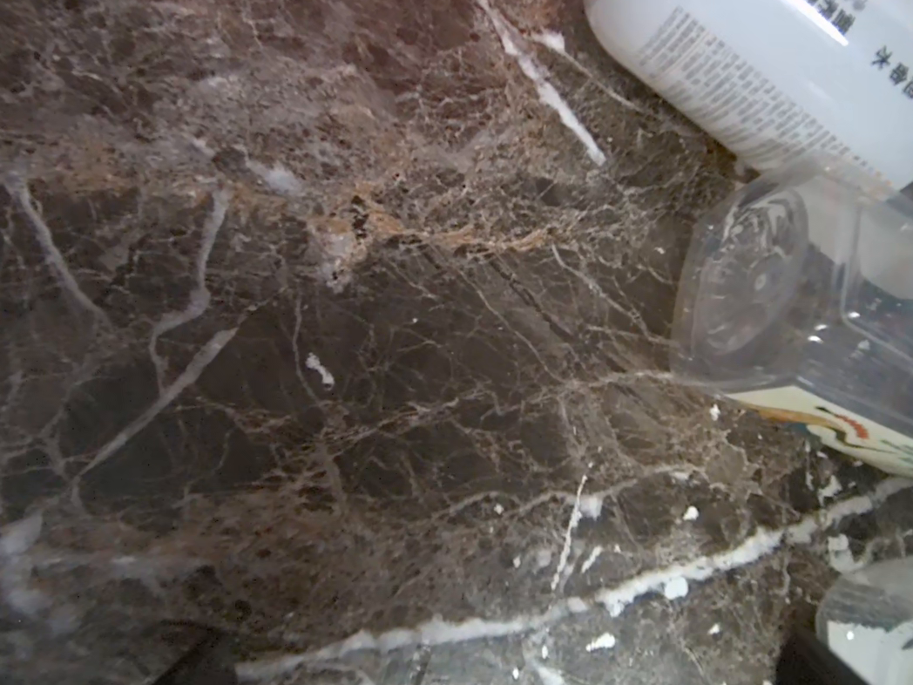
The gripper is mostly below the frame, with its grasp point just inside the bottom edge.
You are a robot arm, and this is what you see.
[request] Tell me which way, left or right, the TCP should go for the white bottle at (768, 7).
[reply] Looks like right.
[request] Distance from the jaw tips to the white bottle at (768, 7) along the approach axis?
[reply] About 10.2 cm, forward only.
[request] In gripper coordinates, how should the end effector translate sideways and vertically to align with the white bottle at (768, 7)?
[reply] Shift 6.9 cm right and 8.9 cm up.
